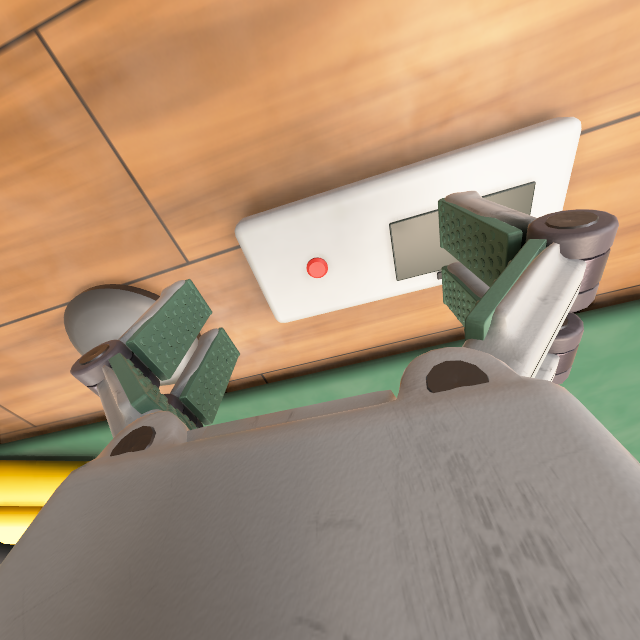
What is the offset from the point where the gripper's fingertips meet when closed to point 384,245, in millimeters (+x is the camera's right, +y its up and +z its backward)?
(45, 38, -58)

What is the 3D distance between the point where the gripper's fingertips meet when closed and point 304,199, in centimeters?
8.5

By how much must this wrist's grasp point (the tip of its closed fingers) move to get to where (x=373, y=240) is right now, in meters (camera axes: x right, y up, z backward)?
(0.037, 0.041, -0.056)

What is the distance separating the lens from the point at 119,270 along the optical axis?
222 mm

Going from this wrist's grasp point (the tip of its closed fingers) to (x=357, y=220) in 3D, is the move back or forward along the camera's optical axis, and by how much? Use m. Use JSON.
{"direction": "forward", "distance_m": 0.047}

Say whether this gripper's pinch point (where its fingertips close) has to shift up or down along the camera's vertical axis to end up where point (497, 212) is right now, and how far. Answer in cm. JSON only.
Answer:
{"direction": "up", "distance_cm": 1.7}

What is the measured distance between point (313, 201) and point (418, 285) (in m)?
0.10

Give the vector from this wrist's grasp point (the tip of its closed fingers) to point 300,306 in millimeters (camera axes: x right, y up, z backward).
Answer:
(-16, -3, -87)

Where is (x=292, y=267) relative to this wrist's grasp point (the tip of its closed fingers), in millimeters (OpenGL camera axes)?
(-21, 24, -67)

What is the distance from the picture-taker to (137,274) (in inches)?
8.83

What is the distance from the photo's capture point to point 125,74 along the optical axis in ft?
0.49

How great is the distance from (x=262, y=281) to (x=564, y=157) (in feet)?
0.67

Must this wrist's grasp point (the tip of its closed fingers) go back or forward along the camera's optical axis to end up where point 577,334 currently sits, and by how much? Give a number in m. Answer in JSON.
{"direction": "back", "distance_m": 0.056}

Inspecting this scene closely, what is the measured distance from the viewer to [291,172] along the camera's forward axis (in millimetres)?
180

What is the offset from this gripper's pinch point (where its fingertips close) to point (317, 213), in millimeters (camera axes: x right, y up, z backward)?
(-2, 55, -45)

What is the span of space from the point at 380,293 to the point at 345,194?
0.08 metres

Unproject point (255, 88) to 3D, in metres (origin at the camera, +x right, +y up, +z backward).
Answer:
(-0.038, 0.136, -0.155)

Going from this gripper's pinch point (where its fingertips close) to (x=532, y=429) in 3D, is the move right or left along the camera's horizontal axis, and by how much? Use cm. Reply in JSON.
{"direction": "right", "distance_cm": 2.3}

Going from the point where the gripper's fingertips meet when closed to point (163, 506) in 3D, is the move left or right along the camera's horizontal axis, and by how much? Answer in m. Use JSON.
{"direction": "left", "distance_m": 0.021}

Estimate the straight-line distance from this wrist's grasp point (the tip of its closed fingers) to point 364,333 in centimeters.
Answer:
14.5
